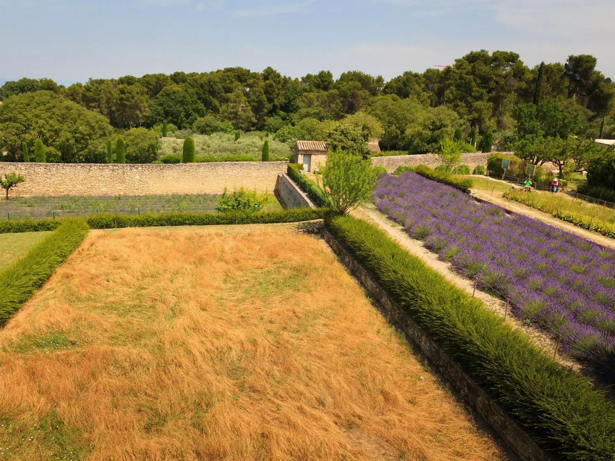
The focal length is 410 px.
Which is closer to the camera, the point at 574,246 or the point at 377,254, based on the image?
the point at 377,254

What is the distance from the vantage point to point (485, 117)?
51.8 m

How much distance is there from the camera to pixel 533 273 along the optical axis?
44.8ft

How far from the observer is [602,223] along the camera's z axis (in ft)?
65.0

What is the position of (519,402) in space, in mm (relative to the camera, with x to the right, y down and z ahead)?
(3711, 3015, 7227)

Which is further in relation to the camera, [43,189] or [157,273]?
[43,189]

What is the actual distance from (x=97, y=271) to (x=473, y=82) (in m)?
51.9

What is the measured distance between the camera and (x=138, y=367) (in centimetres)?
939

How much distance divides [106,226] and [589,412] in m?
20.3

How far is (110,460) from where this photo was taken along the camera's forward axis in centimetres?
688

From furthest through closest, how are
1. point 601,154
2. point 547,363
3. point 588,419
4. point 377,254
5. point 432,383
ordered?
point 601,154
point 377,254
point 432,383
point 547,363
point 588,419

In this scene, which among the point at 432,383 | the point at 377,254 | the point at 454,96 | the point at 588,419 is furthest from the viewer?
the point at 454,96

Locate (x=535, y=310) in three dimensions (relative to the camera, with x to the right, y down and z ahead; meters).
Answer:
(6.10, 2.15, 11.03)

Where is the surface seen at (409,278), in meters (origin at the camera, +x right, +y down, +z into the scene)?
(2.93, 1.37, 11.75)

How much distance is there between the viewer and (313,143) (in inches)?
1312

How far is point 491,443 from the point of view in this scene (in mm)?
7506

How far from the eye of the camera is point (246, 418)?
307 inches

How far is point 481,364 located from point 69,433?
801 cm

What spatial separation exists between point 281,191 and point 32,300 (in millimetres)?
20472

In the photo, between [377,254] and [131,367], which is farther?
[377,254]

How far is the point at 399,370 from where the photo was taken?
9.74 meters

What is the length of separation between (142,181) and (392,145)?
91.8ft

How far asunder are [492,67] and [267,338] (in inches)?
2242
